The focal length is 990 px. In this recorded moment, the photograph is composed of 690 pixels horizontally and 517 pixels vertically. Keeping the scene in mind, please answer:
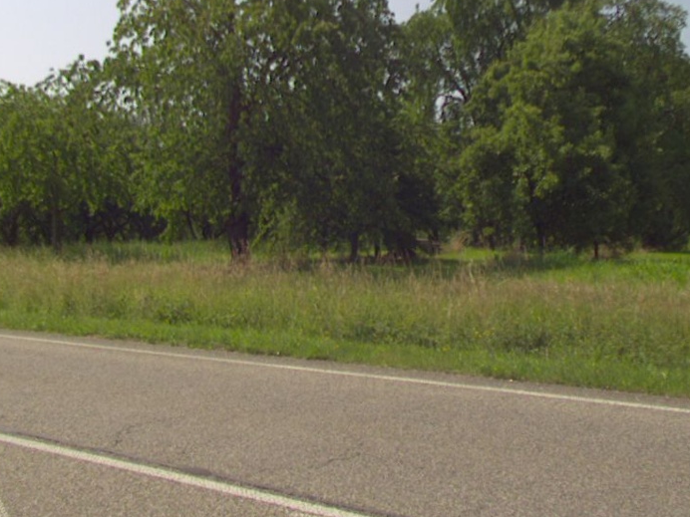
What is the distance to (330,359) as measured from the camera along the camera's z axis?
1133cm

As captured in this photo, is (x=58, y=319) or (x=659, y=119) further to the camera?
(x=659, y=119)

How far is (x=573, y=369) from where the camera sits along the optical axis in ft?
32.3

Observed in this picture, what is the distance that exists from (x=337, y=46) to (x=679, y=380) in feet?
55.3

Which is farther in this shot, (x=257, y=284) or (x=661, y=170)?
(x=661, y=170)

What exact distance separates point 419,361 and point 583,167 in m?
15.9

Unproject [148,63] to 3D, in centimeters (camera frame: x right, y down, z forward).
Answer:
(-439, -423, 2174)

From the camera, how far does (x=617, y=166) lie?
998 inches

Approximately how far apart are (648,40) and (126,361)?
50.6m

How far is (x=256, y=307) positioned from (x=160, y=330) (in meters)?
1.84

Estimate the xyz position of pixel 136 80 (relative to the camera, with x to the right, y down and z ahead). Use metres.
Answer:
(-5.02, -4.15, 23.40)

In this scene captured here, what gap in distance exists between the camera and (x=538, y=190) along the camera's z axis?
25852mm

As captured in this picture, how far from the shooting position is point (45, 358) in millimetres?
11770

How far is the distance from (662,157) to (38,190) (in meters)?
19.1

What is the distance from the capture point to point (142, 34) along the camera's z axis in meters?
20.5

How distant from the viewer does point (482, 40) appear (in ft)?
182

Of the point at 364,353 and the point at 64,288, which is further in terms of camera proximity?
the point at 64,288

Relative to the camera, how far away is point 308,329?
45.9 feet

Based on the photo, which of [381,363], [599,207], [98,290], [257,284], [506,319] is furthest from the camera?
[599,207]

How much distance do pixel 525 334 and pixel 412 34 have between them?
14.6 m

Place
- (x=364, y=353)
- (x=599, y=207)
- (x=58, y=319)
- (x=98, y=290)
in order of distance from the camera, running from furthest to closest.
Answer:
(x=599, y=207), (x=98, y=290), (x=58, y=319), (x=364, y=353)

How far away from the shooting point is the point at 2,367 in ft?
36.3

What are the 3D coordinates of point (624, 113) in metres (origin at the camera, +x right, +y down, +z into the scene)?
(8.28, -4.22, 29.92)
